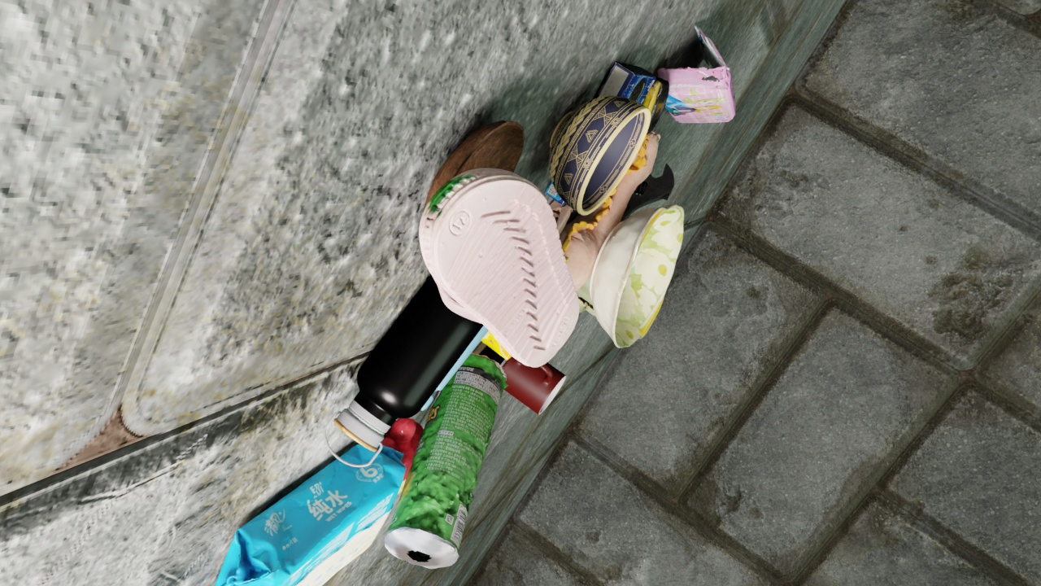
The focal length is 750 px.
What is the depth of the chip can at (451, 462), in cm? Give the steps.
Opposite edges: (486, 354), (413, 565)
Physical span across the line of sight: about 22.7 cm
Span in the image = sqrt((486 - 413)^2 + (565 - 354)^2) = 223 px
Depth = focal length * physical span / span in the image = 750 * 22.7 / 223 = 76.3 cm
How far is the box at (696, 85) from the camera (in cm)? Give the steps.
Opposite edges: (696, 26), (696, 123)
Physical span across the line of sight: about 12.5 cm
Span in the image = 123 - 26 = 97 px
Depth = focal length * physical span / span in the image = 750 * 12.5 / 97 = 96.6 cm
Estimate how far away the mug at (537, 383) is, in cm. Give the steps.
Opposite edges: (506, 361), (555, 397)
Physical span across the line of sight: about 9.3 cm
Span in the image = sqrt((555 - 506)^2 + (397 - 361)^2) = 61 px
Depth = focal length * physical span / span in the image = 750 * 9.3 / 61 = 114.3 cm
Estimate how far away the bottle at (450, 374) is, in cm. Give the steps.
Opposite edges: (486, 328), (423, 410)
Physical span across the line of sight: about 10.1 cm
Span in the image = sqrt((486 - 423)^2 + (410 - 328)^2) = 103 px
Depth = focal length * physical span / span in the image = 750 * 10.1 / 103 = 73.5 cm
